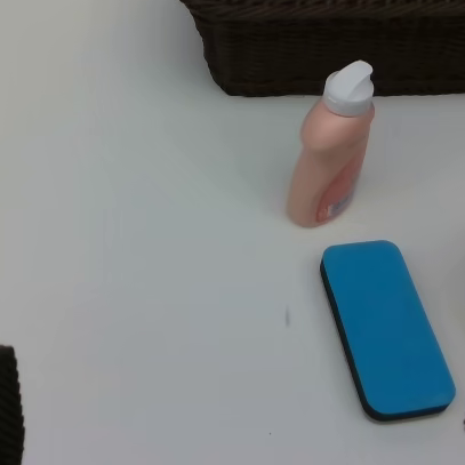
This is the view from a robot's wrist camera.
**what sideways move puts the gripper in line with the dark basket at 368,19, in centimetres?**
Right: 9.9 centimetres.

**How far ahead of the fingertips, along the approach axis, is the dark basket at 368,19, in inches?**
Approximately 15.5 inches.

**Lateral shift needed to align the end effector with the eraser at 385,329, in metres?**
Right: 0.093 metres.

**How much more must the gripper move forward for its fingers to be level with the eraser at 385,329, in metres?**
Approximately 0.247 metres.

